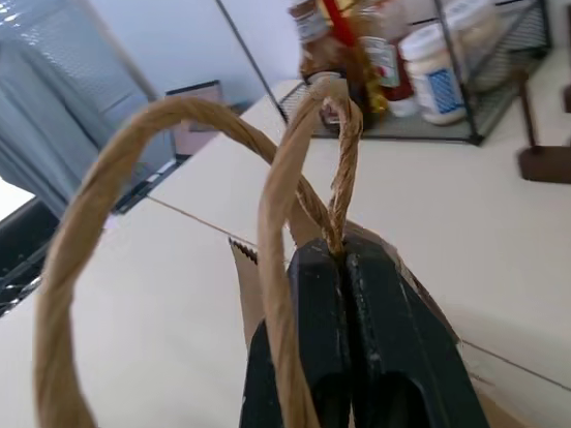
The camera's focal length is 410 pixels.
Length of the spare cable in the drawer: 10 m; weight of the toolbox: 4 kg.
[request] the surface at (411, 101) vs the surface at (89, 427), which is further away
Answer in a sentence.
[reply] Of the surface at (411, 101) and the surface at (89, 427), the more distant from the viewpoint is the surface at (411, 101).
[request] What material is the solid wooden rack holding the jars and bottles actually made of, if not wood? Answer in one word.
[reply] Metal
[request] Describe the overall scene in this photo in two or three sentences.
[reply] A dark gripper reaches toward a brown paper bag with twisted handles on a white tabletop. Behind it, a dark wire rack holds several bottles and jars. A bluish-grey curtain hangs in the blurry background on the left.
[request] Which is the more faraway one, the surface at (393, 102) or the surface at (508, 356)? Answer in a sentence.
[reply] Of the pair the surface at (393, 102) and the surface at (508, 356), the one farther out is the surface at (393, 102).
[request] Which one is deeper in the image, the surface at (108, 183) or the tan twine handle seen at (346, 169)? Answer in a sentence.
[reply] When the tan twine handle seen at (346, 169) and the surface at (108, 183) are compared by camera distance, the farther is the tan twine handle seen at (346, 169).
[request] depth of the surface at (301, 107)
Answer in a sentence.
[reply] The distance from the camera to the surface at (301, 107) is 71 millimeters.
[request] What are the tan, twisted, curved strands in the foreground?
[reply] They are the twisted paper handles of a brown bag.
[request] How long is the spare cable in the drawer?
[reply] 10 m
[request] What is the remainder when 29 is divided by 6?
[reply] The remainder is 5.
